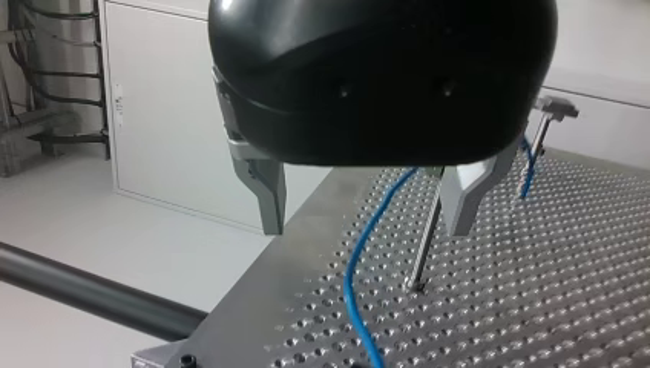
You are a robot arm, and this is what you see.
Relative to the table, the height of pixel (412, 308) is 0.0 centimeters.
